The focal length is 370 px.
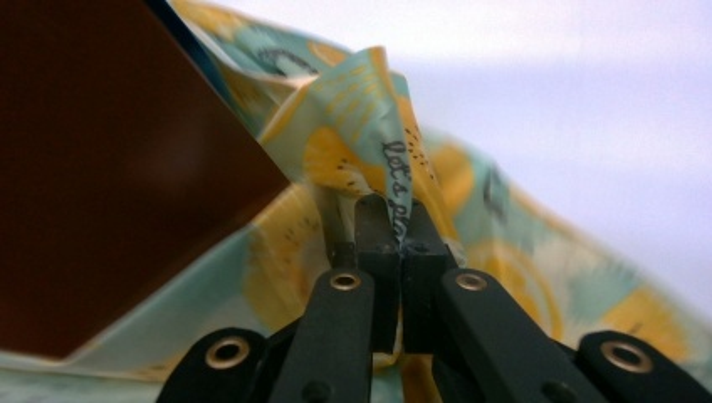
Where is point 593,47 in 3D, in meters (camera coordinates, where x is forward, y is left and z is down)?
(0.183, -0.120, -0.077)

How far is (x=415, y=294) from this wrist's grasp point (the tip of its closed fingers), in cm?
3.8

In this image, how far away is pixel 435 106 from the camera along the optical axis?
0.625ft

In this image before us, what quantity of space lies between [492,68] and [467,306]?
168 millimetres

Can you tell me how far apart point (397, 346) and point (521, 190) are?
0.099 metres

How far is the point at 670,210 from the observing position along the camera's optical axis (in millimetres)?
128

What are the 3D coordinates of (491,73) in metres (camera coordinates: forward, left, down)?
(0.193, -0.072, -0.068)

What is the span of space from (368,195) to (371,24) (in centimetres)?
18.7

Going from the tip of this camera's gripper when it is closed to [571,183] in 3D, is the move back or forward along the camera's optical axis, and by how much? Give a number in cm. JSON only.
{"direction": "forward", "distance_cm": 3.2}

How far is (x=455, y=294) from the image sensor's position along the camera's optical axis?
6.6 centimetres

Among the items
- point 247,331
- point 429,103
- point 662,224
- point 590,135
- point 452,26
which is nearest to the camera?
point 247,331

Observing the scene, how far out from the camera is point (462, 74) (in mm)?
199

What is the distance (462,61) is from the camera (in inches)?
8.05

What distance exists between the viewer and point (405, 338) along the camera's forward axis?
0.255 ft

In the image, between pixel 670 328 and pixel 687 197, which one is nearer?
pixel 670 328

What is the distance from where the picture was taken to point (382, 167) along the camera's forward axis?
100mm

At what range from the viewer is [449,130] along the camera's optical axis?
17.9 cm

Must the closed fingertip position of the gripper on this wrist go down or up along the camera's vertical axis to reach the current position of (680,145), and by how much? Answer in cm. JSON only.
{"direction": "up", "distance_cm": 2.8}

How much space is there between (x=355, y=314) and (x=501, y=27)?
21.1 centimetres

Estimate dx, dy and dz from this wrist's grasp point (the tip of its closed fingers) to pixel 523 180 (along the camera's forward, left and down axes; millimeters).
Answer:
(39, -61, -15)

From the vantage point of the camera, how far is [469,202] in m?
0.138

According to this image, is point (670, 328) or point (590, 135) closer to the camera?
point (670, 328)

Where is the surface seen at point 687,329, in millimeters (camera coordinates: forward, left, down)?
(90, -83, 32)

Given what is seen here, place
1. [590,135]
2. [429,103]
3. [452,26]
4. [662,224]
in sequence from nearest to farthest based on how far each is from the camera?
[662,224] < [590,135] < [429,103] < [452,26]

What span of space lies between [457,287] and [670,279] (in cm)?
9.6

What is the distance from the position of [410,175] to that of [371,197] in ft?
0.052
